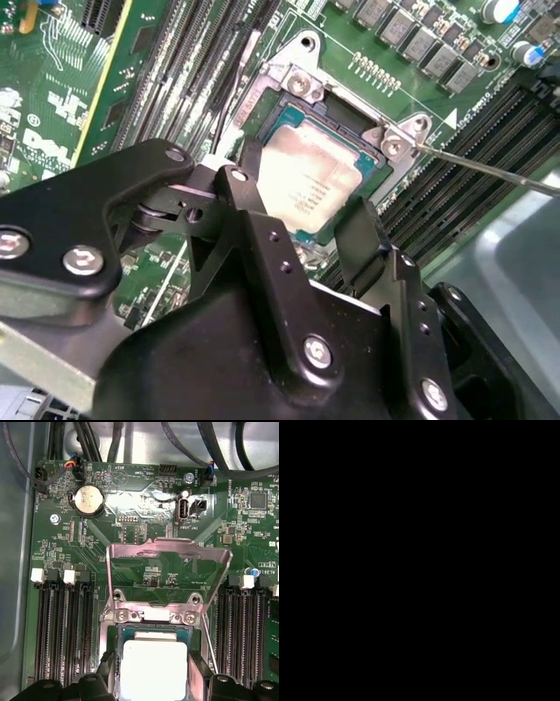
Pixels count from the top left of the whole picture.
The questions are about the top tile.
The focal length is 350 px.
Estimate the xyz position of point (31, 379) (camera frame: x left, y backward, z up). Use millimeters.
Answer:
(44, -60, -30)

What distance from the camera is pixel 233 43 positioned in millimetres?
128

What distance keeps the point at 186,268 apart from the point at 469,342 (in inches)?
5.51

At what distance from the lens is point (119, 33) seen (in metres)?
0.10

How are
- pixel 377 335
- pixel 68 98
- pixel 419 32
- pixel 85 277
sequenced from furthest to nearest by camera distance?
1. pixel 68 98
2. pixel 419 32
3. pixel 377 335
4. pixel 85 277

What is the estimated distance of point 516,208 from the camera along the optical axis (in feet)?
0.53

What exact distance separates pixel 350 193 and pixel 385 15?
69mm

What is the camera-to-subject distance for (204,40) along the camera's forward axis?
0.13 metres

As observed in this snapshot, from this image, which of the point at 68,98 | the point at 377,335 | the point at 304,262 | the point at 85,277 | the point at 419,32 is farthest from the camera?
the point at 304,262

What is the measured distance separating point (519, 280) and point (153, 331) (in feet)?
0.50

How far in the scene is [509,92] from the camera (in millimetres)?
133

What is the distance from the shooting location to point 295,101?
137 millimetres

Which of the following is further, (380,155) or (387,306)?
(380,155)

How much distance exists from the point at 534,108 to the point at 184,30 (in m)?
0.14

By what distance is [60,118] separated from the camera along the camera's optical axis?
148mm

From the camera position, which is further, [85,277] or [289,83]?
[289,83]

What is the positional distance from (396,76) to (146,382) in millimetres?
130

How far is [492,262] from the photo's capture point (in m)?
0.16

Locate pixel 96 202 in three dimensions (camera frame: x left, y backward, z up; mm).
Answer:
(40, -76, 1)

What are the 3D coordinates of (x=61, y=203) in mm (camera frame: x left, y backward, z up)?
(45, -72, 1)

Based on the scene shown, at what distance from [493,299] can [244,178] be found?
0.12 m

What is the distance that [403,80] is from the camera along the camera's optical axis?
0.14 metres

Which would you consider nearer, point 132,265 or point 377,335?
point 377,335
